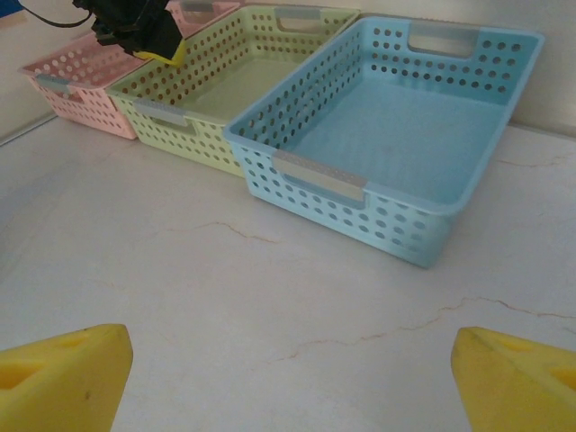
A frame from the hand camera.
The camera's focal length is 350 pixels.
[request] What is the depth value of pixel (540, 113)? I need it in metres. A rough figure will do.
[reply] 0.41 metres
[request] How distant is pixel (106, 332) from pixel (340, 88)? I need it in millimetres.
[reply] 443 millimetres
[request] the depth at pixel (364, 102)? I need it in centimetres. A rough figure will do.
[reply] 47 centimetres
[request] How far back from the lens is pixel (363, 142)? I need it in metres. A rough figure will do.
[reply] 0.41 metres
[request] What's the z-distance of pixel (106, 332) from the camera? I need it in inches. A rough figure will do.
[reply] 3 inches
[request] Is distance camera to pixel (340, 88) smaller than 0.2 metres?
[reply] nope
